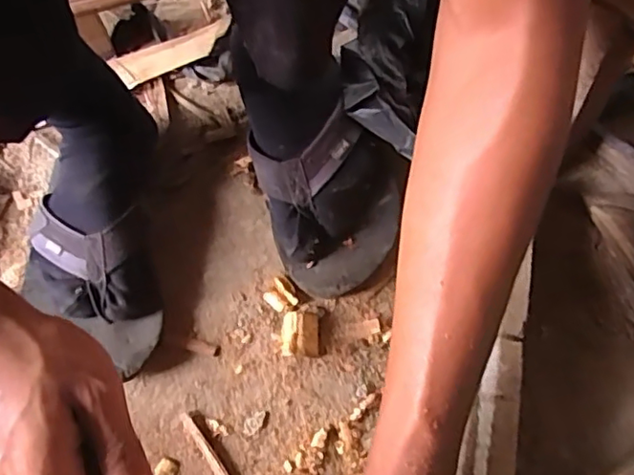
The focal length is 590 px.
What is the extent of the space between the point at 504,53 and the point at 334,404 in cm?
29.8

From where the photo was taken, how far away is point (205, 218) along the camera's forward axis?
1.748 ft

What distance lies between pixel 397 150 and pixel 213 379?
0.808 feet

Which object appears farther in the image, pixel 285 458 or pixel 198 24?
pixel 198 24

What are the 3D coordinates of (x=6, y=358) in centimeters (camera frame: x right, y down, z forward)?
(-14.9, 5.8, 28.5)

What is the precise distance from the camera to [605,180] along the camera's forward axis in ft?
1.738

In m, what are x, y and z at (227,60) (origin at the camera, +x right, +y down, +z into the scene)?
(-0.098, -0.193, 0.635)

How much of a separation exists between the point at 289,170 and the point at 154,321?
16.2 cm

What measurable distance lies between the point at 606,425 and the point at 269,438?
0.831 feet

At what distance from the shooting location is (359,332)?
48.3 cm

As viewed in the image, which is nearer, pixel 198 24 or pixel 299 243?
pixel 299 243

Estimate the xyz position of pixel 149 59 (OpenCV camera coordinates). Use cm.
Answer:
(-18.2, -19.4, 63.2)

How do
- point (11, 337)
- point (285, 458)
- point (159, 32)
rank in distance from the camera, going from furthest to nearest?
point (159, 32) > point (285, 458) > point (11, 337)

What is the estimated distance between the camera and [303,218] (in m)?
0.480

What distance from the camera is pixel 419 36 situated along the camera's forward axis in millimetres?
533

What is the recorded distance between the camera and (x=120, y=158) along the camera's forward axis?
1.638 feet

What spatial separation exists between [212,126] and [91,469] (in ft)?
1.282

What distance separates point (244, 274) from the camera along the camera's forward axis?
20.00 inches

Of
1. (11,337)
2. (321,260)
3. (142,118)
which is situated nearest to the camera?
(11,337)

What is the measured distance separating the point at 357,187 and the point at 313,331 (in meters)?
0.124

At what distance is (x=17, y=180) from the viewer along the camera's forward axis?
60.4cm

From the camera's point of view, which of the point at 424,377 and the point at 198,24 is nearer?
the point at 424,377

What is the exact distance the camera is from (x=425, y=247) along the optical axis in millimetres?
310
